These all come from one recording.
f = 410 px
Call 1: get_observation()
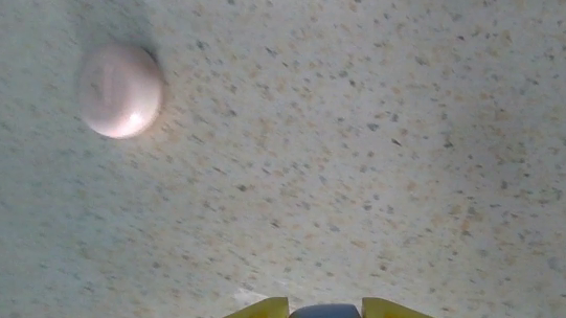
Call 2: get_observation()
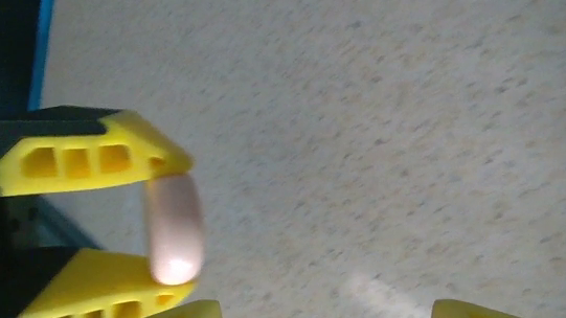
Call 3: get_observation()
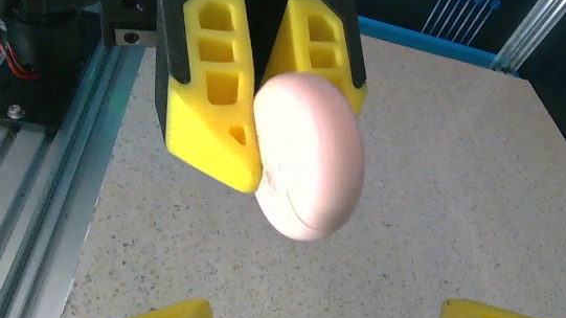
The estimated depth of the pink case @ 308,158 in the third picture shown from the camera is 10.7 cm.
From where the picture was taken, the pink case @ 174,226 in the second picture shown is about 15.2 cm away.
